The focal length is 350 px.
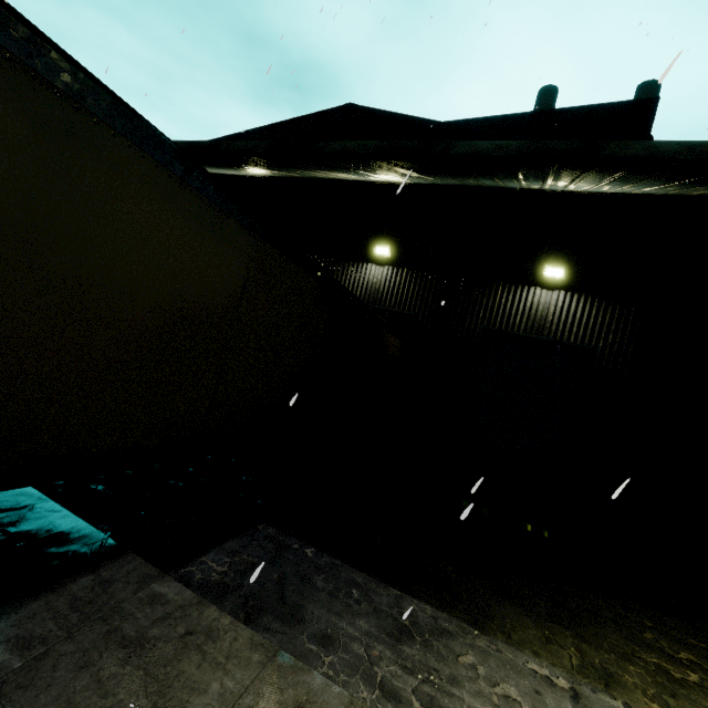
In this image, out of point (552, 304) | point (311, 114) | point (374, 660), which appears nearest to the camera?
point (374, 660)

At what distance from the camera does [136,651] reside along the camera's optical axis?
8.26 ft

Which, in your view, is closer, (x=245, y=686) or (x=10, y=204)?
(x=10, y=204)

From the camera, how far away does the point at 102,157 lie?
8.25 feet

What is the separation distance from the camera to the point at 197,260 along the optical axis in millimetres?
3447

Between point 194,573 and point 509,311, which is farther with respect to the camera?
point 509,311

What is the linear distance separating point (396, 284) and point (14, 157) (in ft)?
32.7

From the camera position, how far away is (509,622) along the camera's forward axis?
15.5 ft

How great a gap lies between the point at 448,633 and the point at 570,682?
4.42 ft

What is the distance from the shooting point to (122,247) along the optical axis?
9.12ft

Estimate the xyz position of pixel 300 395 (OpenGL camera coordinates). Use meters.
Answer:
(-0.90, -0.69, -5.93)

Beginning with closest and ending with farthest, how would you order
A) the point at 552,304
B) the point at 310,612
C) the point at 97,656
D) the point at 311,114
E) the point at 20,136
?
the point at 20,136 → the point at 97,656 → the point at 310,612 → the point at 552,304 → the point at 311,114

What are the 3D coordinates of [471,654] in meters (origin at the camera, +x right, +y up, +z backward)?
(1.32, -3.36, -3.96)

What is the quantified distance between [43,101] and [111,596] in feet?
11.9

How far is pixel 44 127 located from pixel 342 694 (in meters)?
4.28

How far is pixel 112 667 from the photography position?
7.78ft

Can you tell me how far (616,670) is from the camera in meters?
4.30

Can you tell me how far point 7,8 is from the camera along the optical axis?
1958 millimetres

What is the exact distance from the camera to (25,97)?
209cm

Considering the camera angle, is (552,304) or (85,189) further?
(552,304)

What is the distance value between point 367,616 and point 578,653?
9.06 feet

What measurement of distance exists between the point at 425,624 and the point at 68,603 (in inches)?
144

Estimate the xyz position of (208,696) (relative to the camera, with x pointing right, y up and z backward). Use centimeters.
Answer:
(-96, -226, -233)
